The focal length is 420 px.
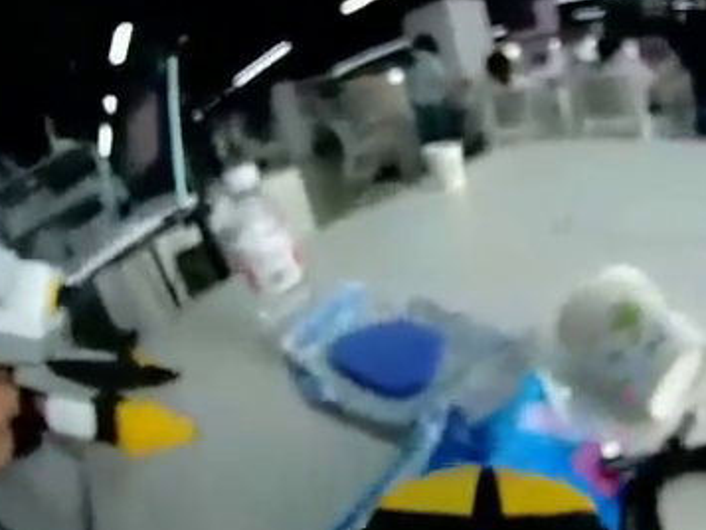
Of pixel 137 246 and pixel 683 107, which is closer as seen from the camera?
pixel 137 246

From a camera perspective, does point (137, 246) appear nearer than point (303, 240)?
Yes

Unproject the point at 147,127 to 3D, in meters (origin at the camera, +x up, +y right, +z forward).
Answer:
(0.262, -0.424, 0.730)

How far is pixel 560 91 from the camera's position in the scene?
2578mm

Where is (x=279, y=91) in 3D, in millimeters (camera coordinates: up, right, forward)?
(1991, -962, 4621)

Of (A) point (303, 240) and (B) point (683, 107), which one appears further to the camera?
(B) point (683, 107)

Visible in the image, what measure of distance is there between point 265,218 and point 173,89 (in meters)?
0.414

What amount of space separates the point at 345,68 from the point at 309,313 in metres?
4.784

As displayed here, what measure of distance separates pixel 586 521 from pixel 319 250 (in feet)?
2.070

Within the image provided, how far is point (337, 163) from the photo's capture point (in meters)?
4.400

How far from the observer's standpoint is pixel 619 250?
37.0cm

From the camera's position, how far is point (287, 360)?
0.396 metres

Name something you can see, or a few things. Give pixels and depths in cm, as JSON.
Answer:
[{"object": "cup", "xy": [619, 345], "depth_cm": 18.9}]

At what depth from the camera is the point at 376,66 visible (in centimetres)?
456.8

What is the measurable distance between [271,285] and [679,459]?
1.130ft

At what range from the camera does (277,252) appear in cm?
38.5

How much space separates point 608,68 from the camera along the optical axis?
2044 millimetres

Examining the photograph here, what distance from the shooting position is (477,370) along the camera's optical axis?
27.3 cm
